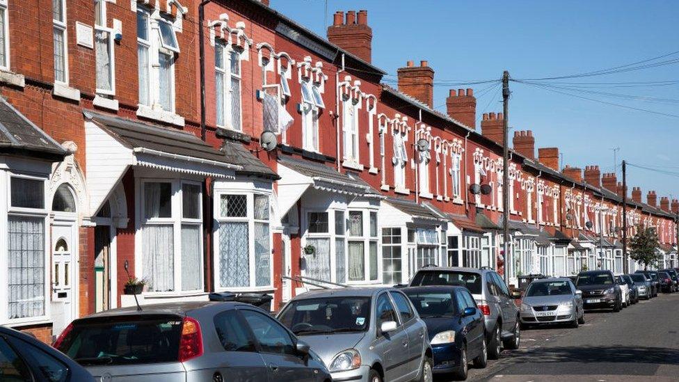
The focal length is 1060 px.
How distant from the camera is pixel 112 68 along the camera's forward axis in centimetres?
1886

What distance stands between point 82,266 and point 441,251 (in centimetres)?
2487

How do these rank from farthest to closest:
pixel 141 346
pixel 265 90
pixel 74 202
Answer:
pixel 265 90 → pixel 74 202 → pixel 141 346

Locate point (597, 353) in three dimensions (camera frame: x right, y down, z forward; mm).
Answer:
(5148, 3237, 21109)

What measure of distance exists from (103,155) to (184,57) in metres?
4.50

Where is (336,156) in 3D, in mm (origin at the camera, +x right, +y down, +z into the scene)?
(-93, -1037, 31516)

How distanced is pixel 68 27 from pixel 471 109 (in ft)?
130

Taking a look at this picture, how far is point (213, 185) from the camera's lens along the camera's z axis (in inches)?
872

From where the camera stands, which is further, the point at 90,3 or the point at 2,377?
the point at 90,3

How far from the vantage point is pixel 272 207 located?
25.7m

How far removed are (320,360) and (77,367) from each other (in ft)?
13.7

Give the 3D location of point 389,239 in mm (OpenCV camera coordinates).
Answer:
(1707, 1625, 35781)

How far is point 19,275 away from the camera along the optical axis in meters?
14.9

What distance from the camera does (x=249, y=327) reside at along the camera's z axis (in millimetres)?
9812

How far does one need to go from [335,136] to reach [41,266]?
1704 cm

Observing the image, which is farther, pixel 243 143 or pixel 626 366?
pixel 243 143

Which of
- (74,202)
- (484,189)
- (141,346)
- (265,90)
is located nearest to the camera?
(141,346)

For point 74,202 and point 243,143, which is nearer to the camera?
point 74,202

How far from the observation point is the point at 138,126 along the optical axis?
63.3 feet

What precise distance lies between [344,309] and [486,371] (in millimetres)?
5625

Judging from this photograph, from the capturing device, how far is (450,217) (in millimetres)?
43969

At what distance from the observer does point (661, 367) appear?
17.9m

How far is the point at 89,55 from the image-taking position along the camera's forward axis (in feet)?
58.8
